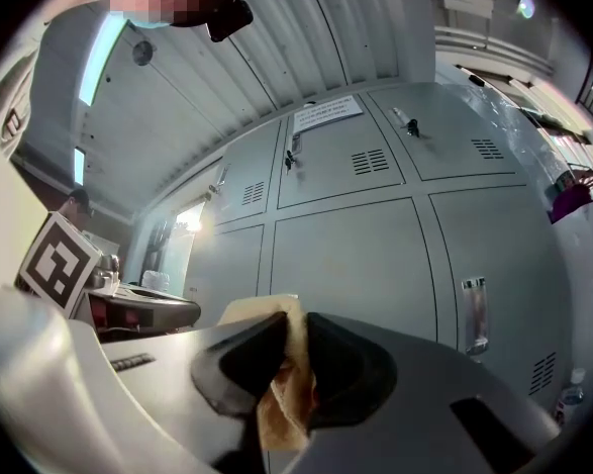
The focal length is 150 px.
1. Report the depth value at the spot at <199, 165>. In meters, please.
approximately 1.628 m
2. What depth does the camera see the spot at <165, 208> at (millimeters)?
approximately 2268 mm
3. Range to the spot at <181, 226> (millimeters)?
approximately 2023 mm
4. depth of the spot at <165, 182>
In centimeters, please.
approximately 202.0 cm
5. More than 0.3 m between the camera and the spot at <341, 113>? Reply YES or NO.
YES
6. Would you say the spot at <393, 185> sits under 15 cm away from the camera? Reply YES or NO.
NO
